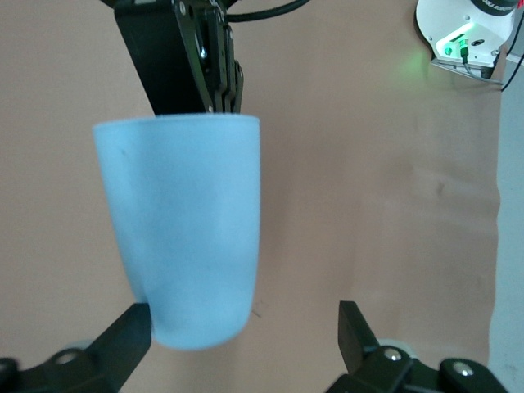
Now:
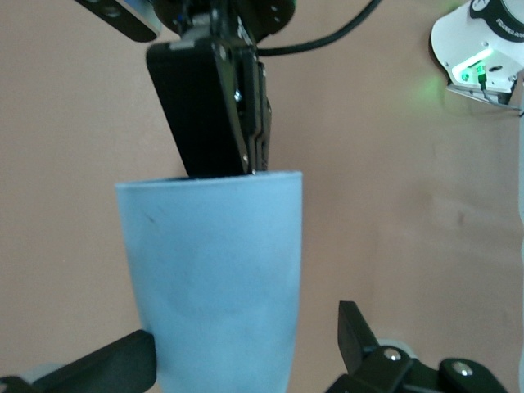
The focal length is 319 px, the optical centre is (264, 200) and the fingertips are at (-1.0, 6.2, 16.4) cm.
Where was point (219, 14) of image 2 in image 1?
out of view
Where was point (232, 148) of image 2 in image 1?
[197, 99]
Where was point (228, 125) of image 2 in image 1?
[191, 77]
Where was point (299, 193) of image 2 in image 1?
[255, 135]
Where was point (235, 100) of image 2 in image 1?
[200, 56]
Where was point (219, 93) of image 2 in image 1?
[181, 45]
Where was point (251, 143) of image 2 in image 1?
[218, 98]
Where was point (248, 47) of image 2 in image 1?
[212, 8]
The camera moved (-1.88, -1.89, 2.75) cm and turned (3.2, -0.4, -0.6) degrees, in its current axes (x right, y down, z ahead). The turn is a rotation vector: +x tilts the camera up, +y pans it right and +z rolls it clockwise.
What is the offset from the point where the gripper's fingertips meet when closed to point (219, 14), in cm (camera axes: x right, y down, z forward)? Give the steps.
Same point in image 1: out of view, so can't triangulate
Depth by eye ~ 16.1 cm
Right of the camera = (x - centre x) * depth / focal length = (219 - 264) * 16.1 / 319 = -2.3 cm
Down from the camera = (y - centre y) * depth / focal length = (14 - 200) * 16.1 / 319 = -9.4 cm
From the fingertips = (right, down, depth) - fingertips = (-2.3, -9.4, 16.1) - (-1.0, 6.2, 16.4) = (-1.3, -15.6, -0.3) cm
Would the fingertips close on that exact spot? no
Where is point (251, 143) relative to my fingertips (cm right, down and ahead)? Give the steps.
Same point in image 1: (218, 98)
Lens distortion: small
Without the rotation = (218, 98) rotated by (-3.2, 0.4, 0.6) degrees = (222, 117)
Disparity in x = 222 - 251 = -29 px
Pixels from centre = 222 - 264 = -42 px
Depth = (focal length * move right - pixels from centre * move ahead) / disparity = (319 * (-1.88) - (-42) * 2.75) / (-29) = (-599.72 - (-115.5)) / (-29) = -484.22 / (-29) = 16.7 cm
Right of the camera = (x - centre x) * depth / focal length = (251 - 264) * 16.7 / 319 = -0.7 cm
Down from the camera = (y - centre y) * depth / focal length = (143 - 200) * 16.7 / 319 = -3.0 cm
From the fingertips = (right, down, depth) - fingertips = (-0.7, -3.0, 16.7) - (-1.0, 6.2, 16.4) = (0.3, -9.2, 0.3) cm
Would the fingertips close on that exact spot? no
